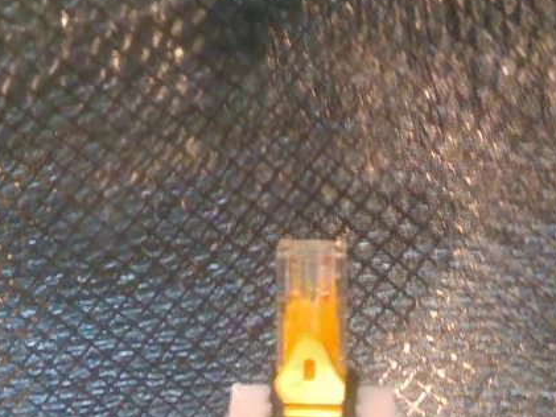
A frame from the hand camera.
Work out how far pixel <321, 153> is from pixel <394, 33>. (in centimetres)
5.7 cm.
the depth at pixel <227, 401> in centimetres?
34.1 cm.
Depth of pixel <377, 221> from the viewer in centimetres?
33.7 cm.
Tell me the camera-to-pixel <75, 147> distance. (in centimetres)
34.4 cm.
